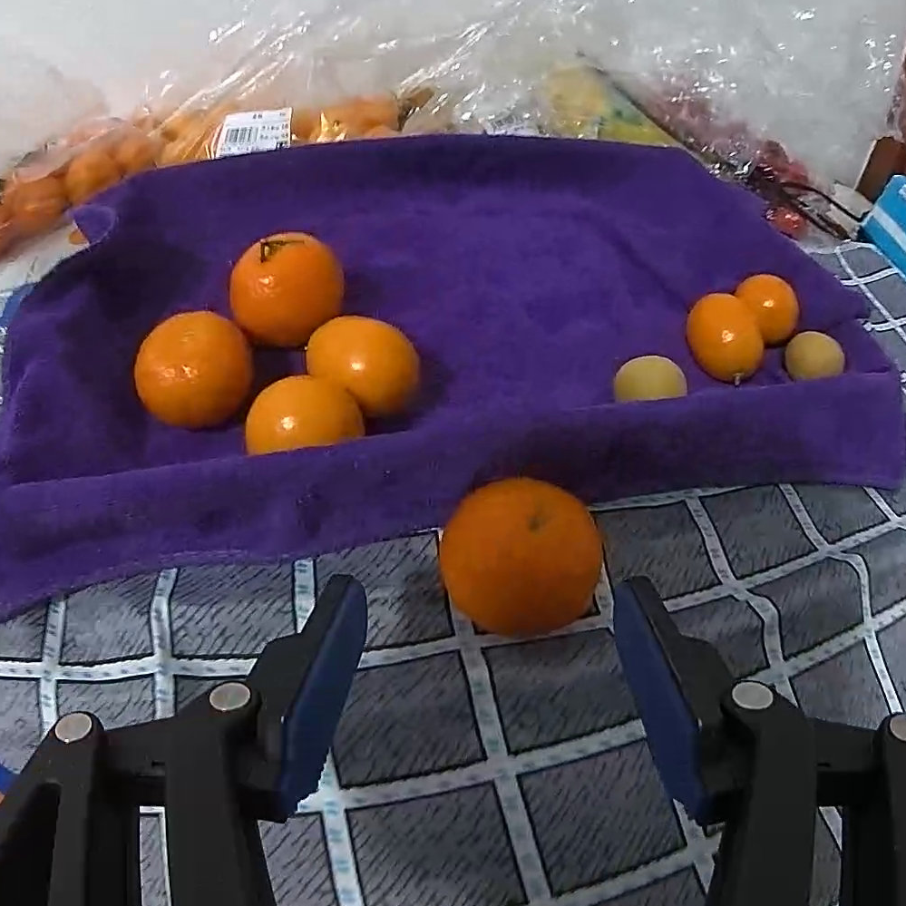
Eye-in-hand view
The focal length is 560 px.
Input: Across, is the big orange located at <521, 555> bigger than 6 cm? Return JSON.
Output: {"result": false}
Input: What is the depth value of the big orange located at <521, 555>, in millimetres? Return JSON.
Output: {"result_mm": 131}
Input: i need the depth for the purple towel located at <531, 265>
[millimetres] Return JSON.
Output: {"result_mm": 252}
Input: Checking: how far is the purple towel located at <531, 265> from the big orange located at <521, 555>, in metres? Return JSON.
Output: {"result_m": 0.165}
